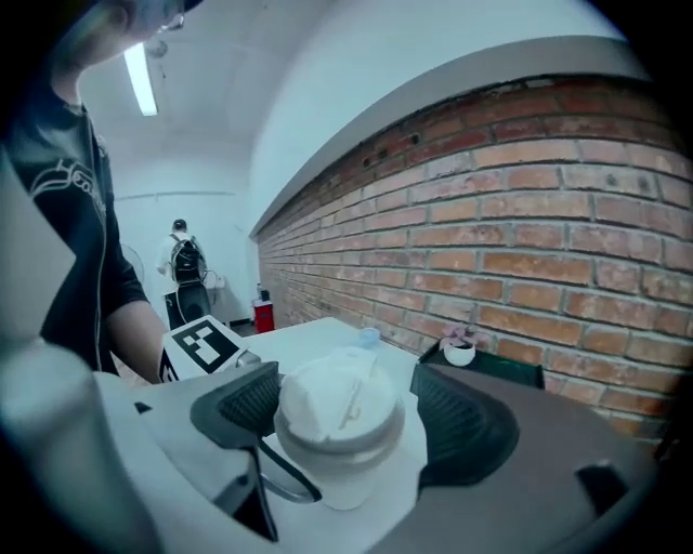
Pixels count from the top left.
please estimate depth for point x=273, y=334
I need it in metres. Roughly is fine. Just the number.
0.57
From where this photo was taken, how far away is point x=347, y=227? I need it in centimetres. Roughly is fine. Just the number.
63
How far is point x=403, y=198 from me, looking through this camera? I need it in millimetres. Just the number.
418
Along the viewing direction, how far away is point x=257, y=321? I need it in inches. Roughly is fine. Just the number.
69
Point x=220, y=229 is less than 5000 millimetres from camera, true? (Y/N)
Y.
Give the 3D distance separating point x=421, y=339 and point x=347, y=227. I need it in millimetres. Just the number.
476
